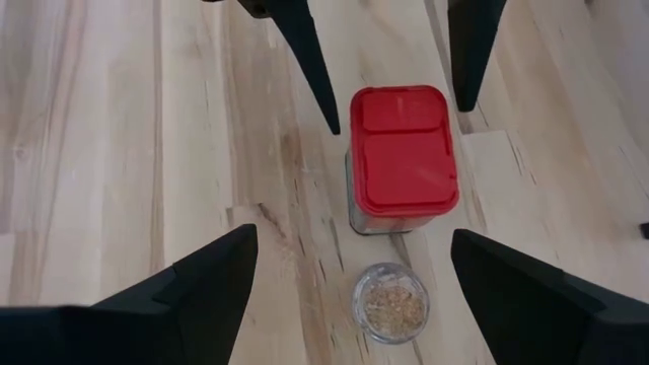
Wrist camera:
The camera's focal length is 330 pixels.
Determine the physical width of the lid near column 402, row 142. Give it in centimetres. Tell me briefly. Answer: The span of the lid near column 402, row 142 from edge to edge is 4.7 cm.
